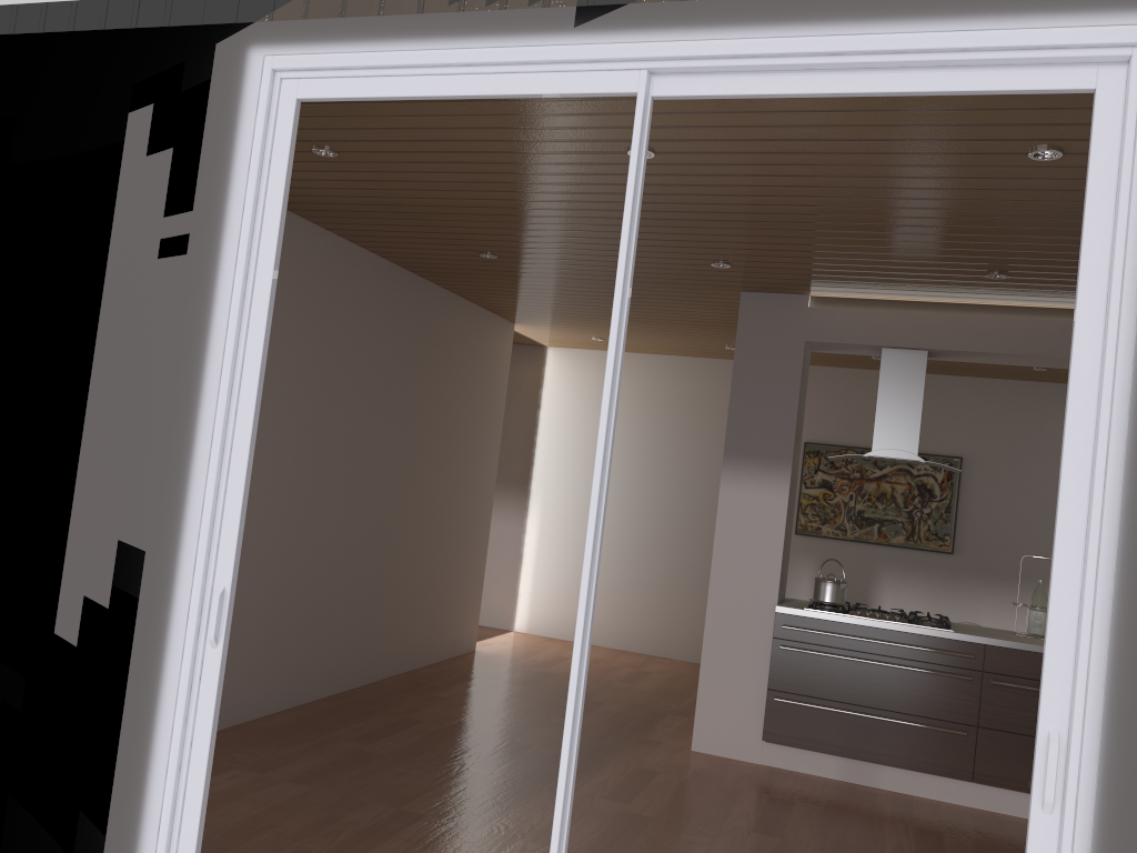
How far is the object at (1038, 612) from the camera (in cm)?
547.3
